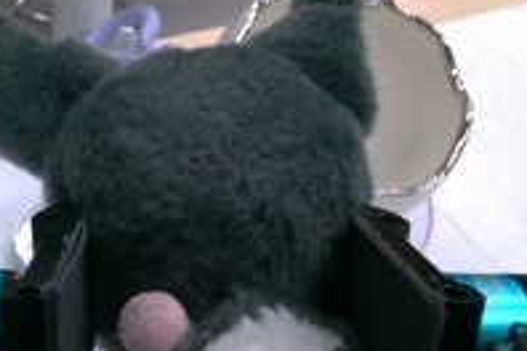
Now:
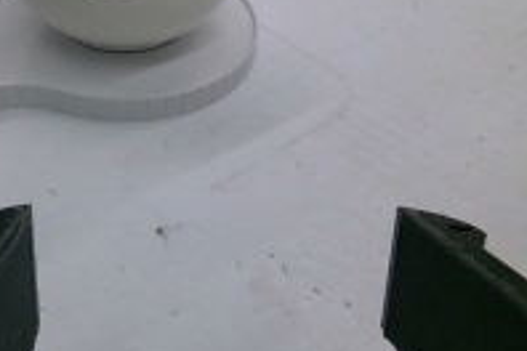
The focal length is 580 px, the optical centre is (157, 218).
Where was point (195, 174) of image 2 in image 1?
out of view
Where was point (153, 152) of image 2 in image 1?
hidden
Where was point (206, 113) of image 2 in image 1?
hidden
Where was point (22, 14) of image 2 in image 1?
hidden
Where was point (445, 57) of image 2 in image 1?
out of view
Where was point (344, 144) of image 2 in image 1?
out of view
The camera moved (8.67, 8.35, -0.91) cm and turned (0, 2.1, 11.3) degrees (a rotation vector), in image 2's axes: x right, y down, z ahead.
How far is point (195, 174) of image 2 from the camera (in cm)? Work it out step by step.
Match in image 1: out of view, so can't triangulate
Depth ≈ 29.2 cm
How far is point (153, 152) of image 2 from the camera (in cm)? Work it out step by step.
Match in image 1: hidden, so can't triangulate
Depth ≈ 30.1 cm
